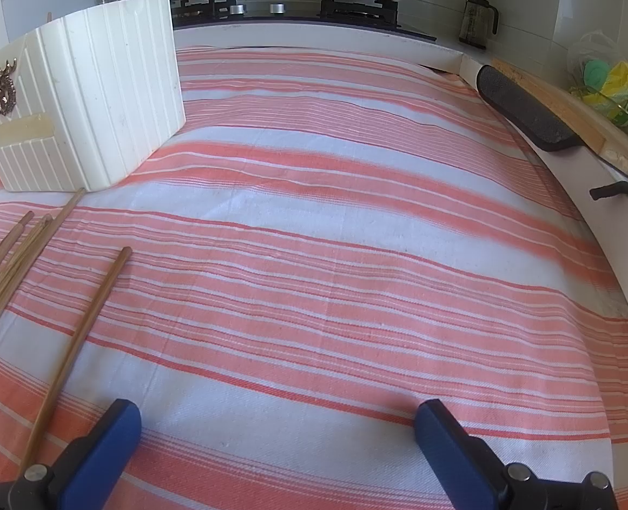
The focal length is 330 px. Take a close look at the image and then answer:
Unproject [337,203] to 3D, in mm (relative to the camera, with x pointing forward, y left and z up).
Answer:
(185, -13, 29)

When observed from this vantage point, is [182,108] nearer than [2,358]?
No

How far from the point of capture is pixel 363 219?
17.6cm

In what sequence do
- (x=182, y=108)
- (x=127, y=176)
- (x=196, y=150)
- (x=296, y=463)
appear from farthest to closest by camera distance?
(x=182, y=108)
(x=196, y=150)
(x=127, y=176)
(x=296, y=463)

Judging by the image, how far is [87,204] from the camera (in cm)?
17.8

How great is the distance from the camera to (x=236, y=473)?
0.281 ft

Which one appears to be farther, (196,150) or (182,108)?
(182,108)

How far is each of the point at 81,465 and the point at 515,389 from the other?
0.154 m

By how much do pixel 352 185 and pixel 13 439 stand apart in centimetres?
21.9

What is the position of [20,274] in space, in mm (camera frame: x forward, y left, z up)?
(131, 161, -4)

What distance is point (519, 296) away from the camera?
14.9 centimetres

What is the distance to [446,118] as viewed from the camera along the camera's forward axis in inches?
12.49

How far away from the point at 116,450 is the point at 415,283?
0.136m

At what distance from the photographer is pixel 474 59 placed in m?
0.443

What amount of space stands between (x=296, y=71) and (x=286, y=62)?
0.207 feet

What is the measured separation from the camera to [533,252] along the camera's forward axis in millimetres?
176

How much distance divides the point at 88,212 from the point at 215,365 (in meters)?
0.137

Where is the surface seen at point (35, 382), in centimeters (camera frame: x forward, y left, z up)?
(9.5, 11.7, -4.9)

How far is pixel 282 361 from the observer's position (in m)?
0.116

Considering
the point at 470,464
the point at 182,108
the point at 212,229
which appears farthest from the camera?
the point at 182,108

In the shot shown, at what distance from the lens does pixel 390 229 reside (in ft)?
0.566

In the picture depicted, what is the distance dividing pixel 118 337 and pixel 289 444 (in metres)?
0.082
